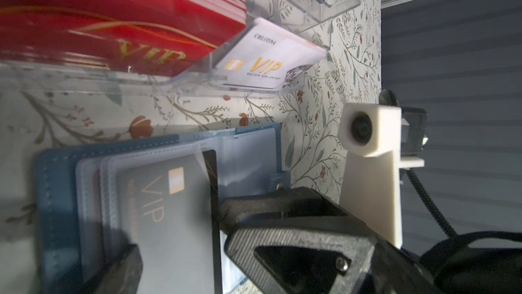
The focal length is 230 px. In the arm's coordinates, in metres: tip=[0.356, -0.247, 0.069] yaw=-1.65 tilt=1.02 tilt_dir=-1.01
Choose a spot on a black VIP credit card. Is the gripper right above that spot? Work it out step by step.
Black VIP credit card: at (170, 221)
Spot straight below the gripper: (182, 232)
Offset right in the picture ≈ -0.007 m
Offset up in the picture ≈ 0.007 m
Picture right, in the arm's axes = (cos(yaw), sin(yaw)) = (cos(-1.65), sin(-1.65)) = (-0.079, -0.997)
Picture up, in the arm's axes = (-sin(yaw), cos(yaw)) = (0.997, -0.079)
Move = offset right · picture right + offset up · picture up = -0.007 · (-0.079, -0.997) + 0.007 · (0.997, -0.079) = (0.008, 0.006) m
New position = tip + move = (0.356, -0.247) + (0.008, 0.006) = (0.364, -0.241) m
Distance to move = √(0.008² + 0.006²) = 0.010 m
Lined up (within 0.02 m)? 0.010 < 0.02, so yes
